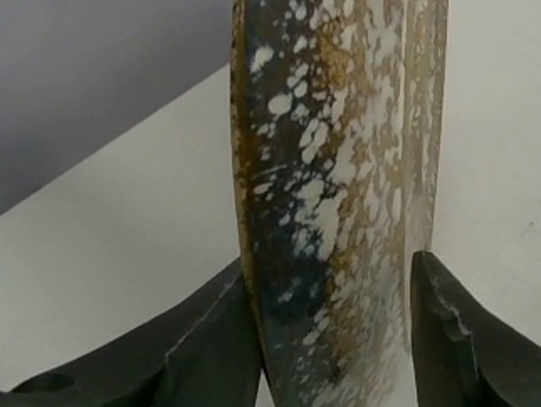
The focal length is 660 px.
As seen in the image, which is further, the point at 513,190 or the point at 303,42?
the point at 513,190

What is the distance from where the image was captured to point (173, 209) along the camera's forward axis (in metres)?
0.374

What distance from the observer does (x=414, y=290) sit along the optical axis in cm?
13.1

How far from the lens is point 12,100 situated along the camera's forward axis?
15.59 inches

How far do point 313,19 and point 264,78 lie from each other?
0.034 feet

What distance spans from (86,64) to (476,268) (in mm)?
262

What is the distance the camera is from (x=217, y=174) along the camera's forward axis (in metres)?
0.388

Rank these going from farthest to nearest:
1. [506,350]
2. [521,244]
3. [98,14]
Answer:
[98,14] → [521,244] → [506,350]

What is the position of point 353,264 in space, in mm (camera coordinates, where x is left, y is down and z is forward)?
(-14, 10, 107)

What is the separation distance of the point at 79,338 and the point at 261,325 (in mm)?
244

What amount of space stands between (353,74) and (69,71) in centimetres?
35.0

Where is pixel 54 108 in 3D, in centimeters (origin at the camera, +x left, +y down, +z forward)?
(12.9, -5.8, 41.8)

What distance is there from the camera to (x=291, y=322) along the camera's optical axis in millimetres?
106

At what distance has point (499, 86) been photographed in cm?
40.8

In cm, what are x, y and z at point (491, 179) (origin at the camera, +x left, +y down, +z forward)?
(-12.6, -1.4, 36.3)

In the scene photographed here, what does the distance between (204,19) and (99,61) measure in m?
0.084

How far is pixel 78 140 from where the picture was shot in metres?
0.440

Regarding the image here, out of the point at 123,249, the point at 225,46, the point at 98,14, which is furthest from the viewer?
the point at 225,46

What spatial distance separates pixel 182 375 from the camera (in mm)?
82

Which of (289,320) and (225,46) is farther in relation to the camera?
(225,46)

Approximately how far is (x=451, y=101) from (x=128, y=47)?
20.8 centimetres

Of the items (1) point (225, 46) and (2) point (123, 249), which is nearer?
(2) point (123, 249)

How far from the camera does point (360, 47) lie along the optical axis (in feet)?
0.312
